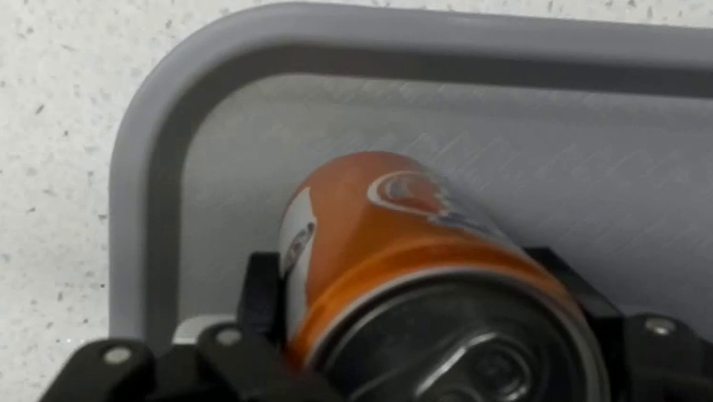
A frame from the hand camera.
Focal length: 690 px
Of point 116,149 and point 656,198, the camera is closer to point 116,149.
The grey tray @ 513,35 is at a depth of eight inches.
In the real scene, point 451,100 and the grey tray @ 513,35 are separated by one inch, point to point.
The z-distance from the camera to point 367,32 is eight inches.
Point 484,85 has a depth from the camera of nine inches.
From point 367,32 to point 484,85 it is two inches.
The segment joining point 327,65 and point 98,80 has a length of three inches.
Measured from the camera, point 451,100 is nine inches away.
